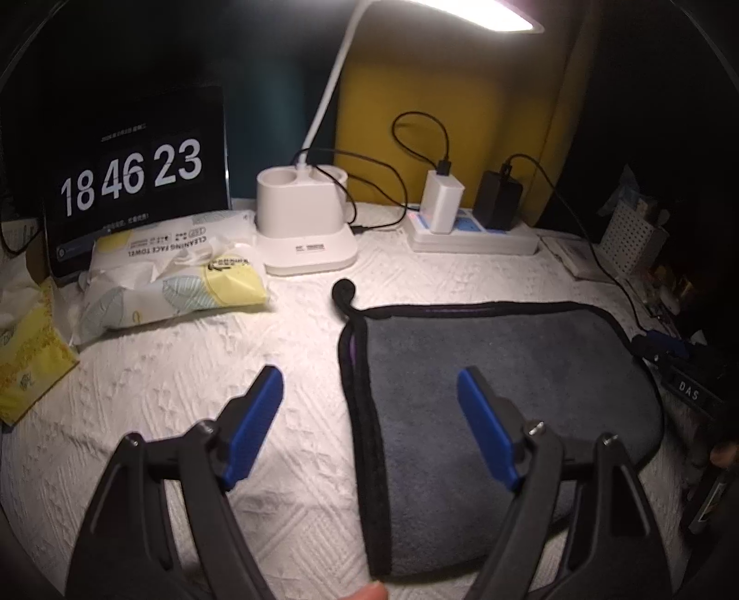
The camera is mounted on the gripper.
The distance between the lens and the power strip located at (470, 230) is 312 mm.
Between the spot at (321, 510) and the grey towel located at (499, 383), the one more in the foreground is the spot at (321, 510).
The depth of the wipes pack located at (170, 286) is 169 mm.
The 3D distance between the wipes pack located at (170, 286) and the power strip located at (470, 230) comes to 308 mm.
Along the camera's viewing axis, the spot at (176, 329) is 188 mm out.
The image puts the spot at (216, 453) at a depth of 63 mm.
